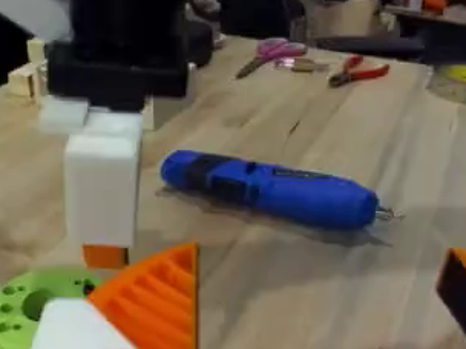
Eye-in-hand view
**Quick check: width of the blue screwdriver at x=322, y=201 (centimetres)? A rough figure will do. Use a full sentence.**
The true width of the blue screwdriver at x=322, y=201 is 4 cm.

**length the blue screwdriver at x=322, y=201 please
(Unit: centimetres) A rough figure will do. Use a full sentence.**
The overall length of the blue screwdriver at x=322, y=201 works out to 22 cm.

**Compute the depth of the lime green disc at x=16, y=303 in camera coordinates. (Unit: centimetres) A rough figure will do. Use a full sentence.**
Seen from the camera, the lime green disc at x=16, y=303 lies at a depth of 39 cm.

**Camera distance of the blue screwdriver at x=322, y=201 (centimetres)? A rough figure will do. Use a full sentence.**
The blue screwdriver at x=322, y=201 has a depth from the camera of 48 cm.

